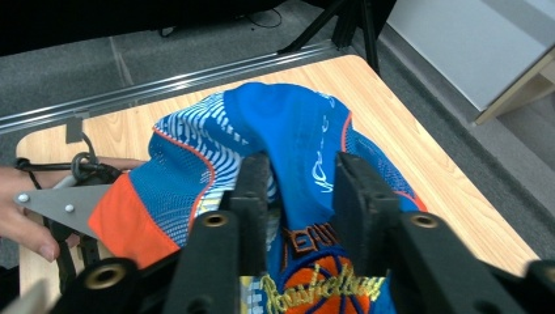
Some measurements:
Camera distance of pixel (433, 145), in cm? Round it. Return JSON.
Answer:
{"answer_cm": 48}
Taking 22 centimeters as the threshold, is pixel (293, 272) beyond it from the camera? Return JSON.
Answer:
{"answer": false}
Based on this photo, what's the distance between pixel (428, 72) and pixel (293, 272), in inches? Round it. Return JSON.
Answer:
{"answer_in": 66}
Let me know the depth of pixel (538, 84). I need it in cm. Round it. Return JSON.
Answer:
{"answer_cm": 126}
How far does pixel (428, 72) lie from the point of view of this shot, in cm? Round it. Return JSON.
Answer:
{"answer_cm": 149}
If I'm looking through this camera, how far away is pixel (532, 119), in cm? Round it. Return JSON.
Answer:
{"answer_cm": 144}
